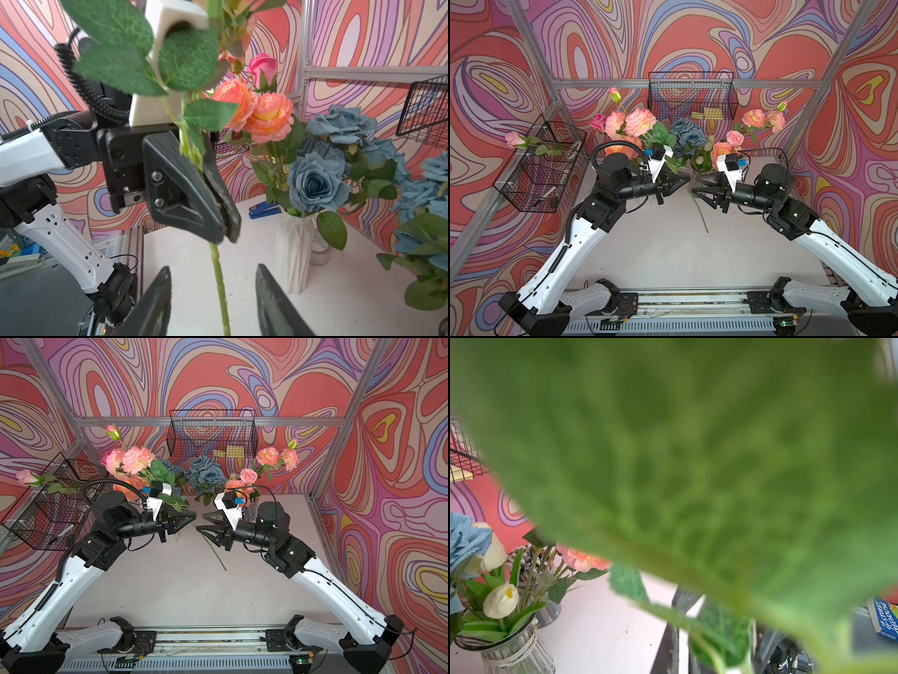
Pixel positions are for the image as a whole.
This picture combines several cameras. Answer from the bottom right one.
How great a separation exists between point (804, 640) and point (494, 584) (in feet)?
1.238

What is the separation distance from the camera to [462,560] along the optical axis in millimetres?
201

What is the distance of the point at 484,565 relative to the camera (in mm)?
289

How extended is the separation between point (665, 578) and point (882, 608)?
973 millimetres

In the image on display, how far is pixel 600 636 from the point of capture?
514 millimetres

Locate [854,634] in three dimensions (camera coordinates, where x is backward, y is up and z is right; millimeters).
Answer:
(-610, -367, 550)

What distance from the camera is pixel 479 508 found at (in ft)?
1.819

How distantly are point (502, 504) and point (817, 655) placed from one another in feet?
2.482

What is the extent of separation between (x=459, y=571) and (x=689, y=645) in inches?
9.48

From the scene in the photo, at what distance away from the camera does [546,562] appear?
292 millimetres

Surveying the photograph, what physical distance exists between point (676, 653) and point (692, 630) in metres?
0.011

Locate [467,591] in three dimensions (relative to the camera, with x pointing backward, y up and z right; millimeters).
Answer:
(-289, -108, -276)

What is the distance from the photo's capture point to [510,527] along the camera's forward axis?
639 millimetres

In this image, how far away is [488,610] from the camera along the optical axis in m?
0.250

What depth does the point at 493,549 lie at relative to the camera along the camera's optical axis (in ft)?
0.972

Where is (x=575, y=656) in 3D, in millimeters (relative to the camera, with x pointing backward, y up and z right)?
(-471, -315, -219)

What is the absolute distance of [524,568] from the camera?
361 millimetres
